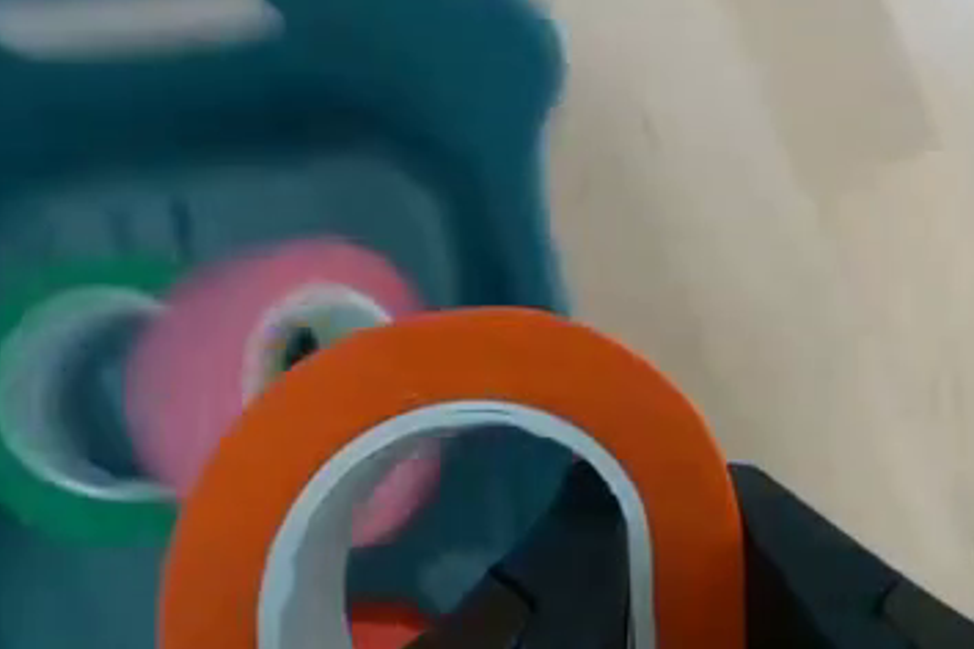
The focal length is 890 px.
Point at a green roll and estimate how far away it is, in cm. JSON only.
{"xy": [50, 466], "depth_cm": 18.7}
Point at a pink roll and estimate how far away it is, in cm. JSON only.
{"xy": [282, 298], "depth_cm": 17.8}
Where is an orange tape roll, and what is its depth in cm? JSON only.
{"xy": [452, 369], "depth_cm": 9.1}
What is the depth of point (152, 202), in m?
0.208
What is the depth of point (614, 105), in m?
0.240
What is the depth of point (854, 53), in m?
0.257
